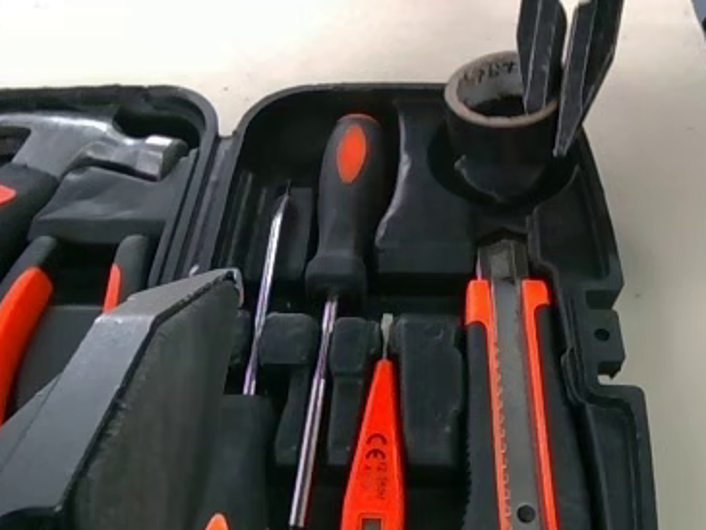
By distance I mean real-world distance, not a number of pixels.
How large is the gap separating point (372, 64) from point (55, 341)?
0.628 feet

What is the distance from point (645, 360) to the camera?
259mm

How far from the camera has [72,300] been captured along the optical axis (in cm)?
28.2

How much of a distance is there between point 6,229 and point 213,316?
226mm

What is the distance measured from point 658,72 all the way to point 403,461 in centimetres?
23.5

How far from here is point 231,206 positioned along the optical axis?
0.288 meters

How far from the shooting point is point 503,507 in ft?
0.691

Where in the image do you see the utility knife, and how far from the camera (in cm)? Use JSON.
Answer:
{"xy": [517, 469], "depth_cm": 21.6}

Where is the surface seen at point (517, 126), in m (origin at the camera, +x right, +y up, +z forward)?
(0.058, 0.049, 0.265)

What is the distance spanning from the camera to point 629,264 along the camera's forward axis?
0.933 feet

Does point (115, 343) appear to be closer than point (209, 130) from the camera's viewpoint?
Yes

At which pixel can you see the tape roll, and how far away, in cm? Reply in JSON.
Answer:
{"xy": [498, 120], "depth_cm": 26.6}

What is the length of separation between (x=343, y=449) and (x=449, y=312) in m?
0.064

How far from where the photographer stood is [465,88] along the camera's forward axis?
28.8 centimetres

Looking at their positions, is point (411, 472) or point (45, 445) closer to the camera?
point (45, 445)

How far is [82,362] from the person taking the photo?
75 millimetres

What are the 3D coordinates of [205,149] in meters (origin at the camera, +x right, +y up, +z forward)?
(-0.056, 0.045, 0.305)

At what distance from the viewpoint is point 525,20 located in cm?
25.9
